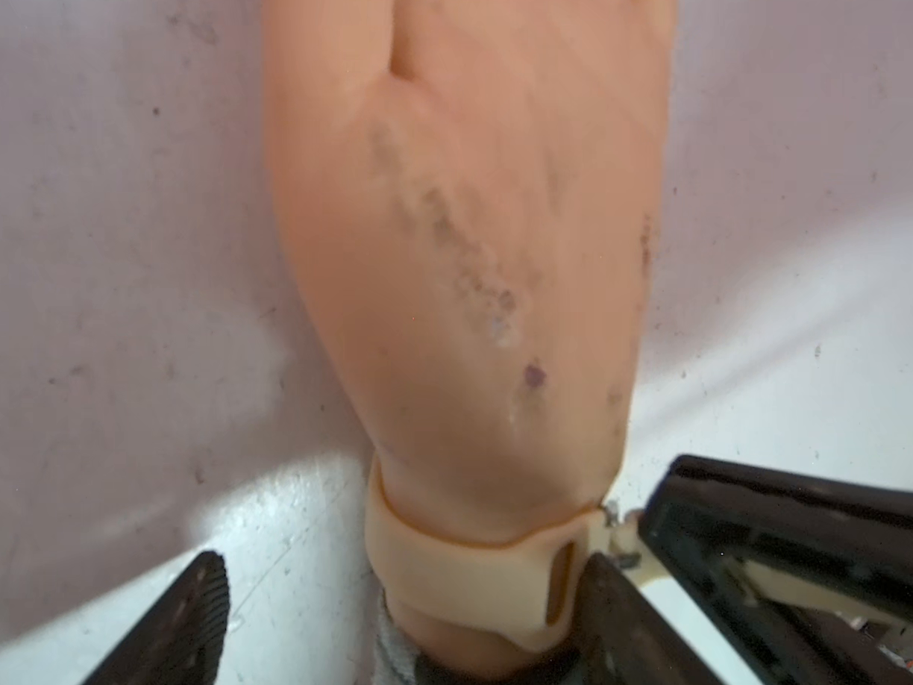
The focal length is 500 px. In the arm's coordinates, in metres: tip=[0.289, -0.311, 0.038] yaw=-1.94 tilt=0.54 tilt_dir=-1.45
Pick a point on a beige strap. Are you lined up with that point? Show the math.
Beige strap: at (456, 575)
Going straight down, the gripper lands at: (385, 574)
Gap right in the image ~ 0.009 m
Gap up in the image ~ 0.004 m
Image right, in the arm's axes = (cos(yaw), sin(yaw)) = (cos(-1.94), sin(-1.94)) = (-0.361, -0.933)
Image up, in the arm's axes = (-sin(yaw), cos(yaw)) = (0.933, -0.361)
Move = gap right * image right + gap up * image up = 0.009 * (-0.361, -0.933) + 0.004 * (0.933, -0.361) = (0.000, -0.010) m
New position = tip + move = (0.289, -0.311) + (0.000, -0.010) = (0.289, -0.321) m
Distance to move = sqrt(0.000**2 + (-0.010)**2) = 0.010 m
Lined up (within 0.02 m)? 0.010 < 0.02, so yes
